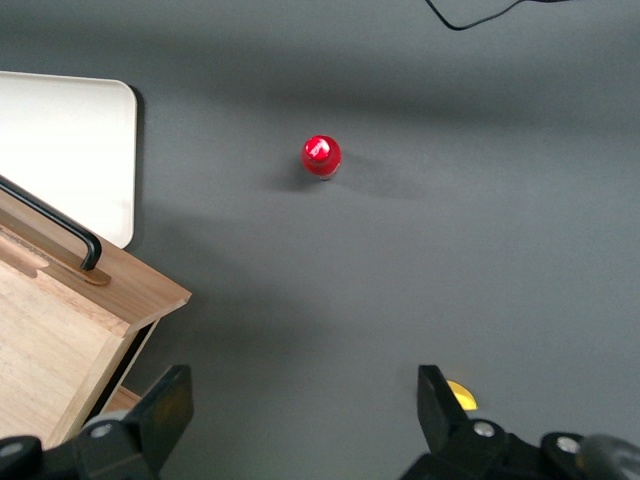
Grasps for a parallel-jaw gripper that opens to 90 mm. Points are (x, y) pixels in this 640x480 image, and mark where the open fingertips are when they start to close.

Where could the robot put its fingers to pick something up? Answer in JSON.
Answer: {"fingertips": [[319, 130], [321, 174]]}

